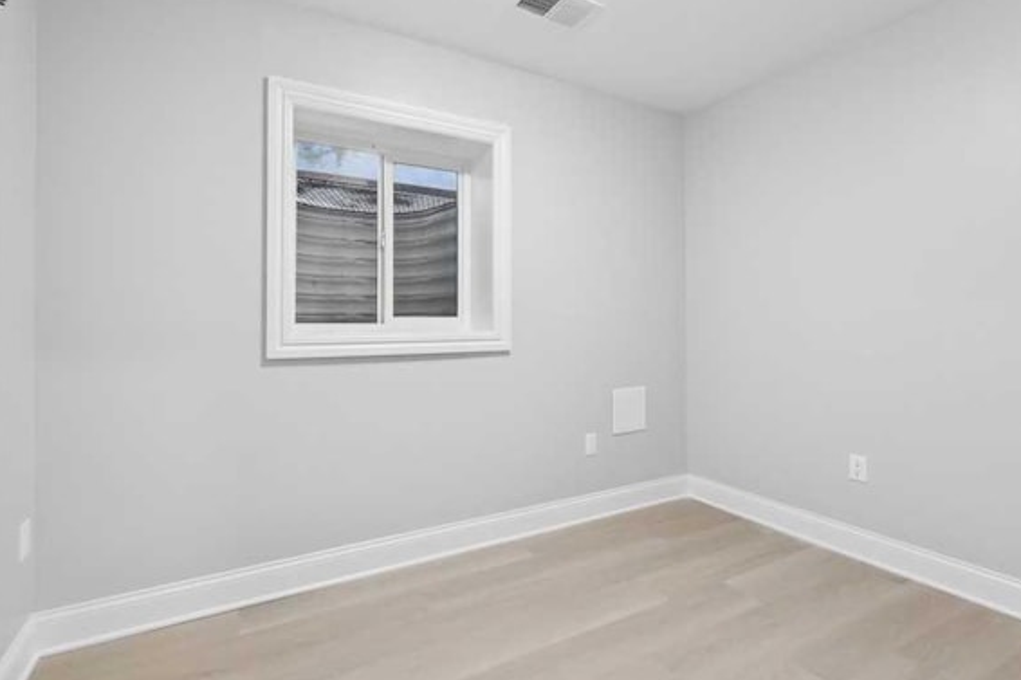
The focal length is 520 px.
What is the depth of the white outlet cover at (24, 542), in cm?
172.4
